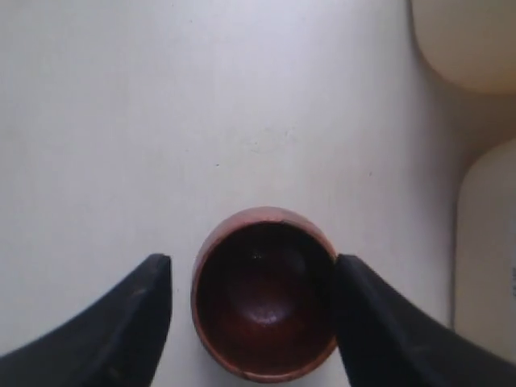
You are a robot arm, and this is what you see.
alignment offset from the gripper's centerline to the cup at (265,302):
0.007 metres to the right and 0.075 metres down
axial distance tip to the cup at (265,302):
0.087 metres
